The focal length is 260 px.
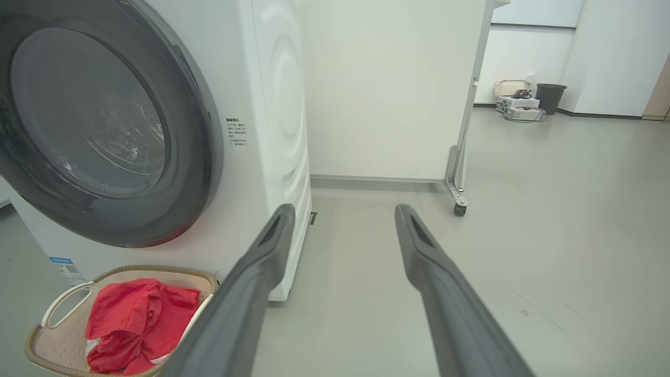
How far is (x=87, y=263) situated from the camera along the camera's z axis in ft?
1.949

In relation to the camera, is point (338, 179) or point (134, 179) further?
point (338, 179)

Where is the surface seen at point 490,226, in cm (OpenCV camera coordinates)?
(54.9, 5.8, 89.6)

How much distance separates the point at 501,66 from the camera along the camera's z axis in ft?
8.400

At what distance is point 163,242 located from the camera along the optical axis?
1.612 feet

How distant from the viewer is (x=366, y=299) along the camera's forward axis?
2.174 feet

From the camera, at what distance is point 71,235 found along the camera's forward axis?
1.802 ft

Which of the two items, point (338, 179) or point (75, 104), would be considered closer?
point (75, 104)

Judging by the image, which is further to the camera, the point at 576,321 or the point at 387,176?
the point at 387,176

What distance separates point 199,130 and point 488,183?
4.028 ft

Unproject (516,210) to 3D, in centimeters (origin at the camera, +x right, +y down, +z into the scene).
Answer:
(70.5, 0.3, 98.0)

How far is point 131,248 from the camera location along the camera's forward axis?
54.9 cm

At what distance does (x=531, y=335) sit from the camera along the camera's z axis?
0.548 meters

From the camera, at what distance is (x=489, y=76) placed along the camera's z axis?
2609mm

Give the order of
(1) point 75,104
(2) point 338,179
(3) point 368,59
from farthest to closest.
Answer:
(2) point 338,179 → (3) point 368,59 → (1) point 75,104

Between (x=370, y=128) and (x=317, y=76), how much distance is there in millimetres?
272

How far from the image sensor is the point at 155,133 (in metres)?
0.455

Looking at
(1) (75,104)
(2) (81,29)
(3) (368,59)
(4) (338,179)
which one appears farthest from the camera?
(4) (338,179)

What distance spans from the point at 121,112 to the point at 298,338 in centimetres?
56.4

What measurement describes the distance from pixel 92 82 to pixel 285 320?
59.6 centimetres

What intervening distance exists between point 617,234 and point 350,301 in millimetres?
938

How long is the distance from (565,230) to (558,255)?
0.168 metres

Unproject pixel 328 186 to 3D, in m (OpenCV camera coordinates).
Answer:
(-0.025, -0.112, 1.215)
